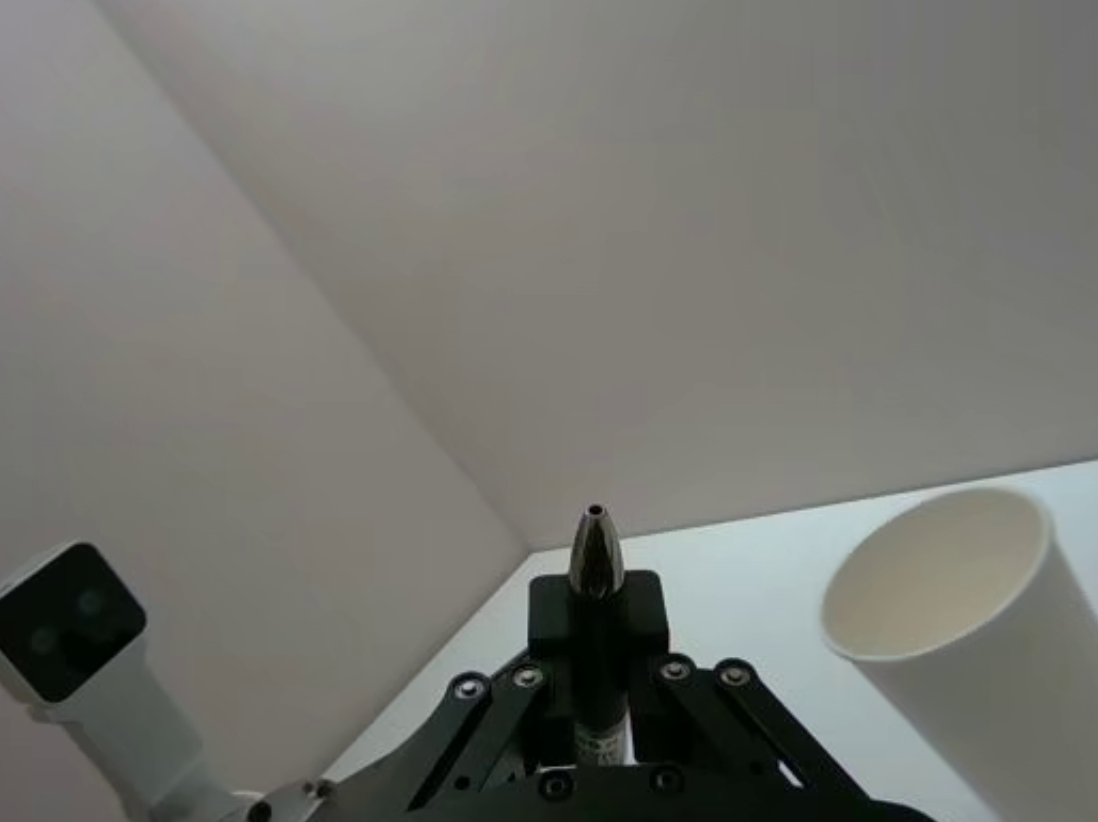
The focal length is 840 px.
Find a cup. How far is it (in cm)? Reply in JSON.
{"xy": [1071, 720], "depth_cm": 26.3}
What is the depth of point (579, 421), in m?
0.766
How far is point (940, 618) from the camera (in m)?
0.322
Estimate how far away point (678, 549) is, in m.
0.715
